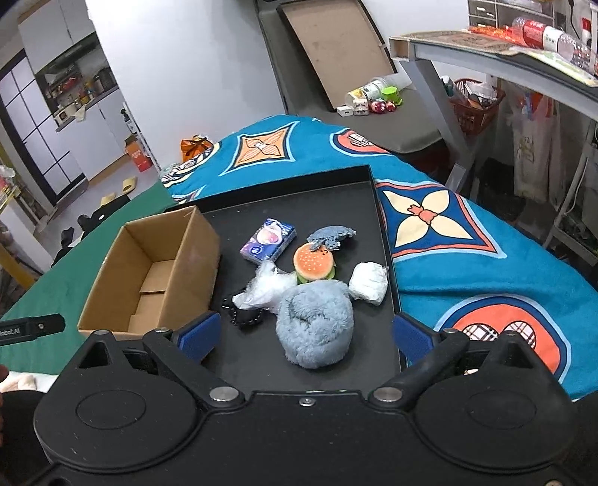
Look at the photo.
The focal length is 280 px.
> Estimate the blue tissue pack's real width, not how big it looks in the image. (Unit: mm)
Approx. 73 millimetres.
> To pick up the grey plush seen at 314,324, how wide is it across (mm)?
Approx. 76 millimetres.
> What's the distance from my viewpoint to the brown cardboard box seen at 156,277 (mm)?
Approx. 411 millimetres.
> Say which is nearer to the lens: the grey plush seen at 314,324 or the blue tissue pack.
The grey plush.
